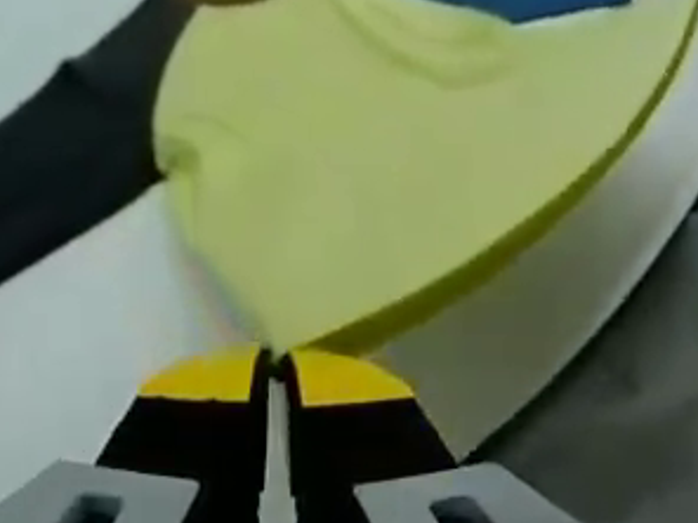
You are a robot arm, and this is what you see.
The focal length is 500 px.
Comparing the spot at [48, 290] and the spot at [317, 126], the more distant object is the spot at [317, 126].
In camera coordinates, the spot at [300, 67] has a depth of 37.1 centimeters.
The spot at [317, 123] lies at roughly 34.7 centimeters from the camera.
